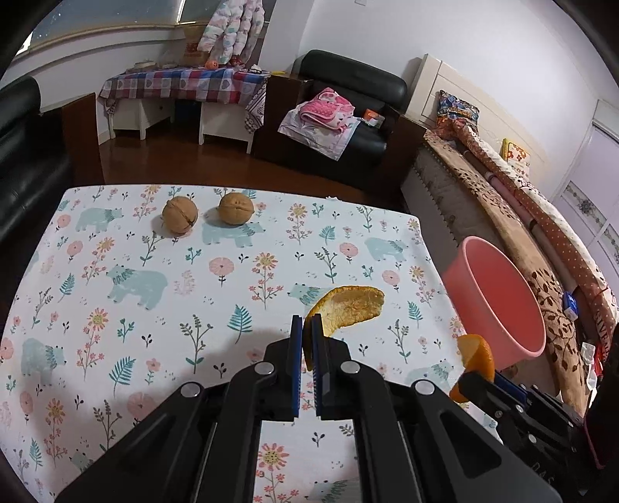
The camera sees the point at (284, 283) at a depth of 21.5cm.
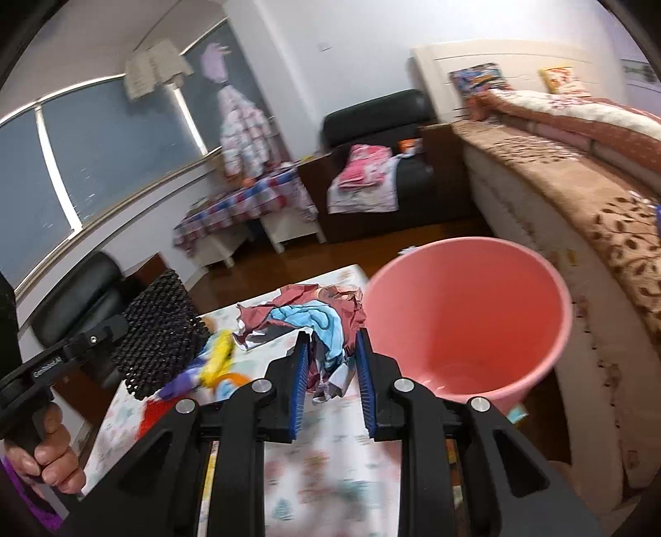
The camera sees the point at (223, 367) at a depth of 31.3cm.
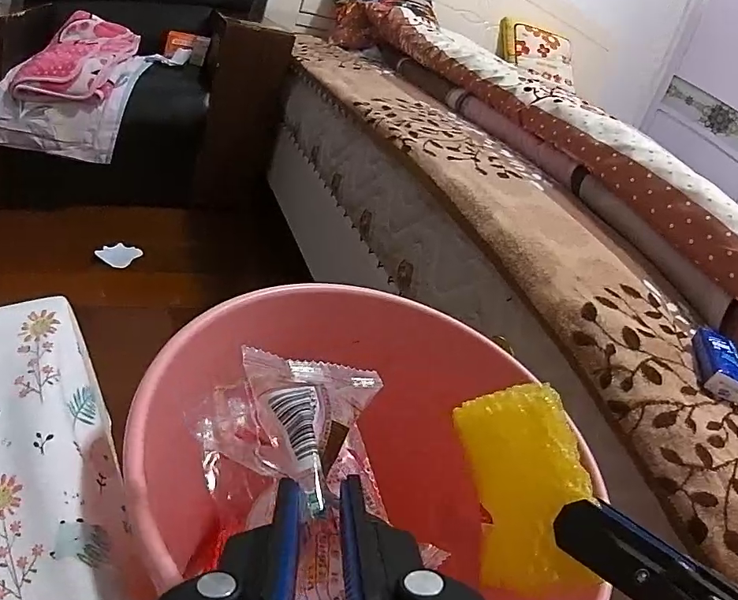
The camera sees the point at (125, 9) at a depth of 120.8cm.
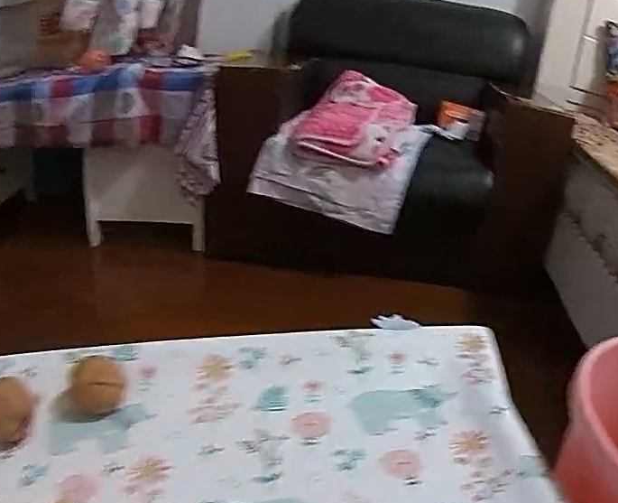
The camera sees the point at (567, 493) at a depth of 26.8cm.
